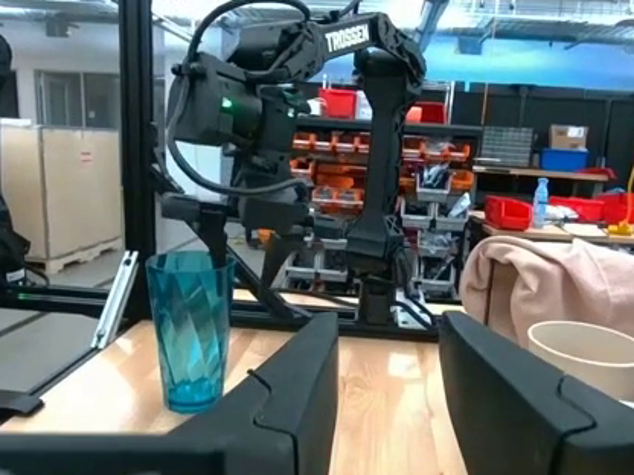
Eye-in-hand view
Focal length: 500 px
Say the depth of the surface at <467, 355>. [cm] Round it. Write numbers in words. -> eight centimetres
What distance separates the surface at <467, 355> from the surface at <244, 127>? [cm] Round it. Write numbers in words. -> thirty-nine centimetres
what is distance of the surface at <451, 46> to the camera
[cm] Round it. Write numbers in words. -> four hundred seventy-four centimetres
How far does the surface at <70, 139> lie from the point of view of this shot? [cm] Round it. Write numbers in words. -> three hundred sixty-four centimetres
